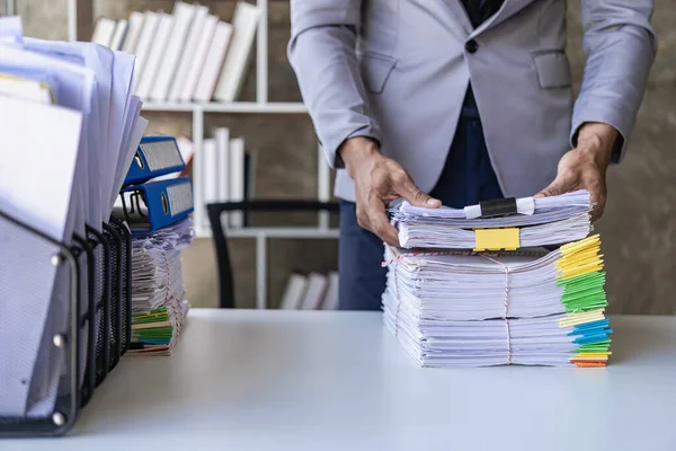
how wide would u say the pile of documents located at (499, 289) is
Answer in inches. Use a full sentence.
The physical width of the pile of documents located at (499, 289) comes out to 10.1 inches.
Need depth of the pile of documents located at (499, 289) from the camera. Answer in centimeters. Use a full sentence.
The distance from the camera to the pile of documents located at (499, 289) is 146.8 centimeters.
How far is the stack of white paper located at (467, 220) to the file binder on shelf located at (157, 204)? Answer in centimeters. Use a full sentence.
The stack of white paper located at (467, 220) and the file binder on shelf located at (157, 204) are 37.1 centimeters apart.
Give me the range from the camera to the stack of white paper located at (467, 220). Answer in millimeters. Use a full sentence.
Relative to the camera, the stack of white paper located at (467, 220) sits at a depth of 1463 millimeters.
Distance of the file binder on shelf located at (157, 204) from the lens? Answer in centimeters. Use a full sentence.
The depth of the file binder on shelf located at (157, 204) is 151.5 centimeters.
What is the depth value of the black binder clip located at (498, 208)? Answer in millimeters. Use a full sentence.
The distance from the camera to the black binder clip located at (498, 208) is 1454 millimeters.
